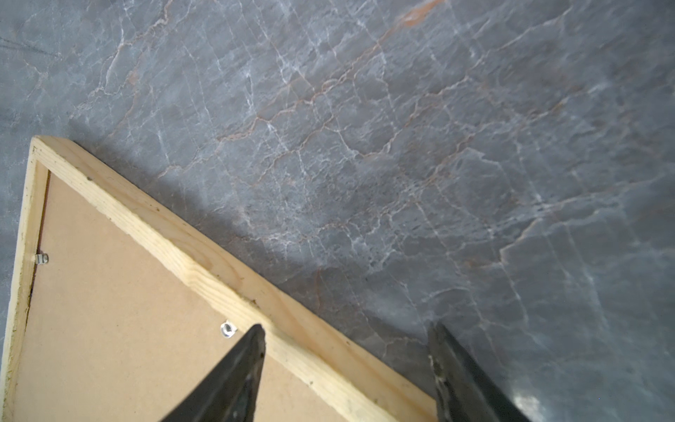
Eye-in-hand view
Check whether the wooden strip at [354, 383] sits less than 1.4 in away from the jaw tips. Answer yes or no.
yes
